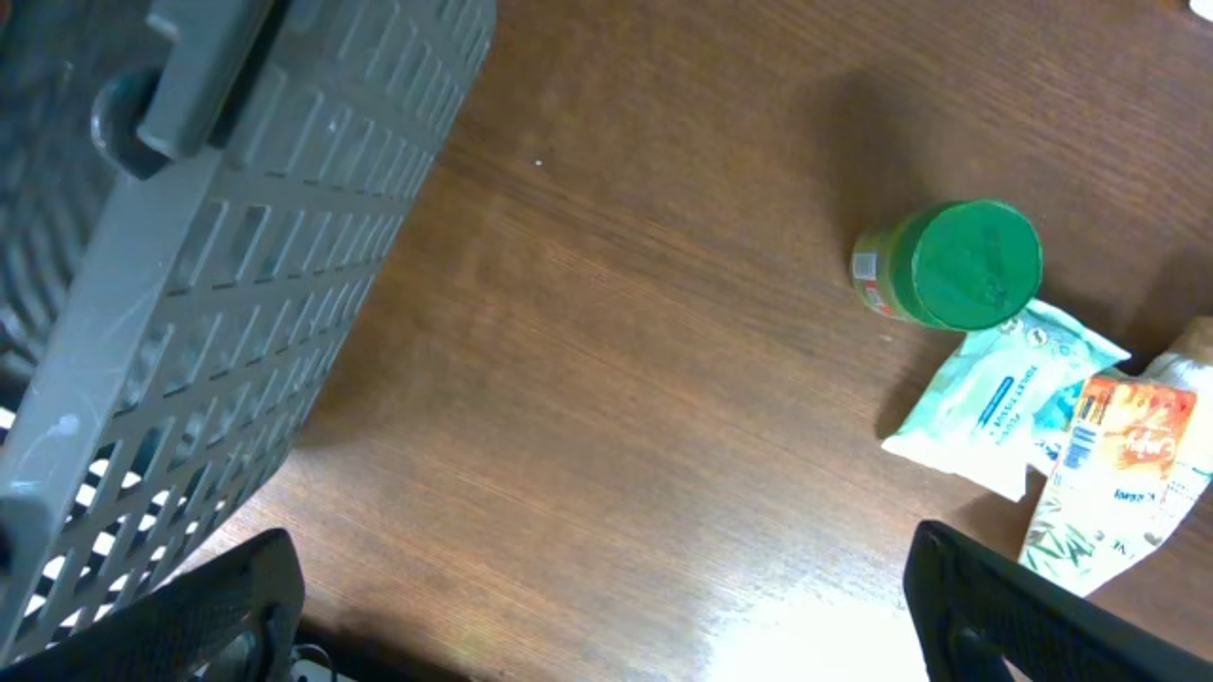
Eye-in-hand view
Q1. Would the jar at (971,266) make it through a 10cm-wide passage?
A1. Yes

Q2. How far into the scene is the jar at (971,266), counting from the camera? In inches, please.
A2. 11.9in

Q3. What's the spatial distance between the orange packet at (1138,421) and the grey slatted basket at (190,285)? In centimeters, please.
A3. 45.2cm

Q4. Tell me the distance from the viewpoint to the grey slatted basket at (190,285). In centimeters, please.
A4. 16.0cm

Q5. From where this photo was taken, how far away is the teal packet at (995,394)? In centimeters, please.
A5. 35.7cm

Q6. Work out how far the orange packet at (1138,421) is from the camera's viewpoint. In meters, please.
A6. 0.344m

